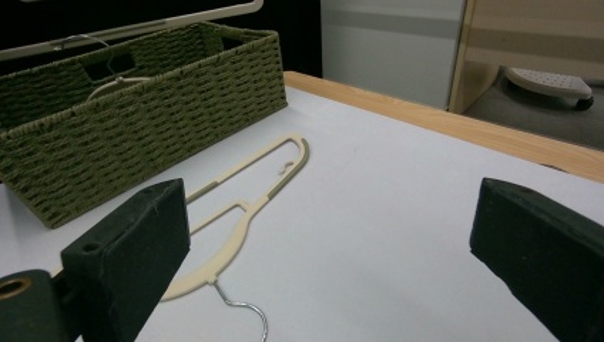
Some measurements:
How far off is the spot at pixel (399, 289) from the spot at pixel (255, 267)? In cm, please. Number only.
12.7
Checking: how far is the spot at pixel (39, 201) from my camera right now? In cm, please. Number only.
33.7
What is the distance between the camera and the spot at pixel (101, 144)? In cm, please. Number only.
35.8
